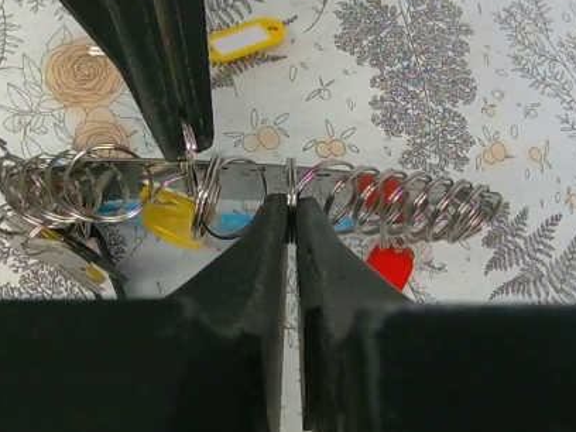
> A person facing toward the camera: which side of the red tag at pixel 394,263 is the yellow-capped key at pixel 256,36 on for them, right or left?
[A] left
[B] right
B
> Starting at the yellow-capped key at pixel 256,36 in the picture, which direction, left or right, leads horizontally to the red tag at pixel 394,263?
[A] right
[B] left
A
